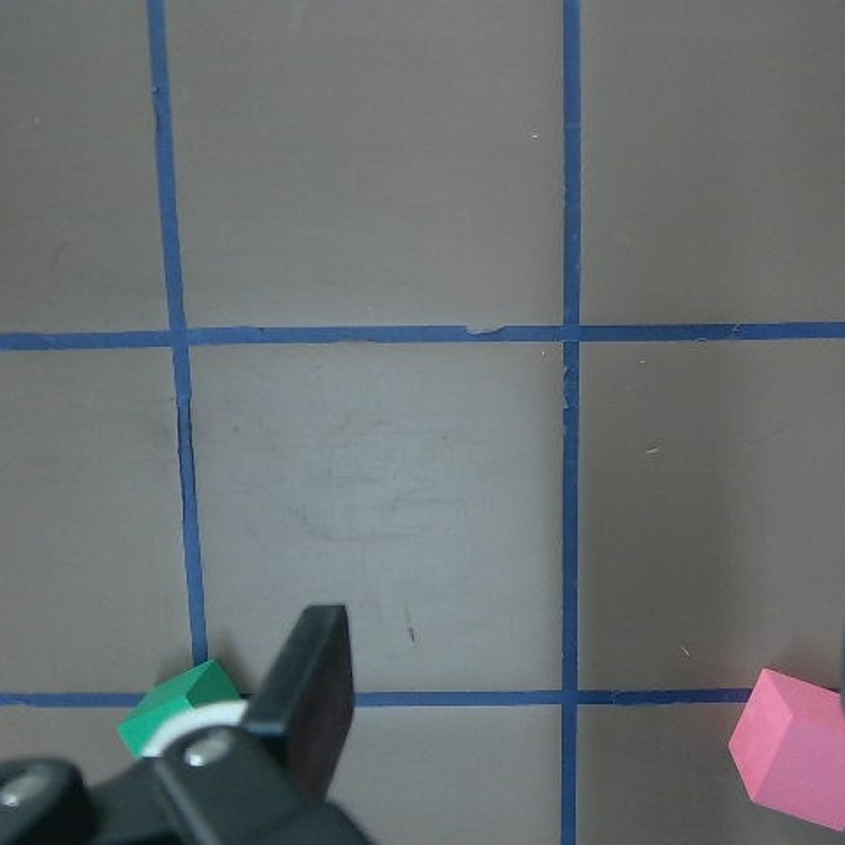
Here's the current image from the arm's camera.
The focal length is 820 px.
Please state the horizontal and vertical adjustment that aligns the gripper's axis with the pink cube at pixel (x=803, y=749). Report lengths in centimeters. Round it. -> Right: 13 cm; down: 21 cm.
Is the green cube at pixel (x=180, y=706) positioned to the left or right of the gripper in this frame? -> Left.
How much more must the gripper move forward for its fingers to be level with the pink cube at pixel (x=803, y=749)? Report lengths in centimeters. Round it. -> 28 cm.
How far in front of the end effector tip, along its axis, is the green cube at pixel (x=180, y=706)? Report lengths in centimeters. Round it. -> 28 cm.
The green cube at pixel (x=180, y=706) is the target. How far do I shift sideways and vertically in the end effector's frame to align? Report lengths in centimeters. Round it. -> Left: 23 cm; down: 19 cm.
